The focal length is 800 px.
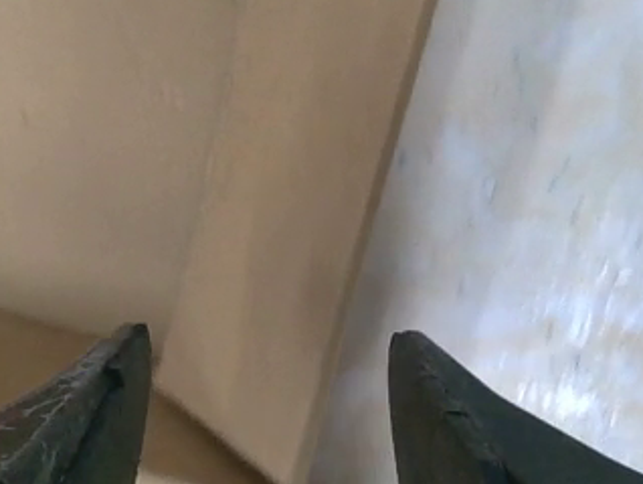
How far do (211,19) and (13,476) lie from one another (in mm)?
184

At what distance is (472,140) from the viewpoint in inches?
9.13

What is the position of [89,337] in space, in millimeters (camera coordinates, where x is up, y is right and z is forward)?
(-31, -74, 251)

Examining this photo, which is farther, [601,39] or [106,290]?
[106,290]

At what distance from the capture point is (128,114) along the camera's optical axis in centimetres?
24.2

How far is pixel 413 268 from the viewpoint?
0.238 m

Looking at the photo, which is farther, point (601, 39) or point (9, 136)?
point (9, 136)

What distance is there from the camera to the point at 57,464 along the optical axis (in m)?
0.083

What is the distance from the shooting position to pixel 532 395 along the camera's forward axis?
0.782 ft

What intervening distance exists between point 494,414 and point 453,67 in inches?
5.82

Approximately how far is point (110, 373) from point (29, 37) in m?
0.165

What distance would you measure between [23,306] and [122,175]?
0.055m

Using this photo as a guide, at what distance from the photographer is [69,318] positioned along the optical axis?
252mm

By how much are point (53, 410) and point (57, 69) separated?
0.562 feet

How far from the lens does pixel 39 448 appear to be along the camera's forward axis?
0.276ft

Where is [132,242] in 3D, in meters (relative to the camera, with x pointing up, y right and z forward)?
(0.000, -0.060, 0.247)

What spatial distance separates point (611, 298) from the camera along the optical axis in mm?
232

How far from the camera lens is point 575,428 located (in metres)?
0.238

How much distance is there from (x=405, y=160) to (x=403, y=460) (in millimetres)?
119

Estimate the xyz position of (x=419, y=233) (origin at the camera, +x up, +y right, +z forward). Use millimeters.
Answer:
(2, 29, 237)
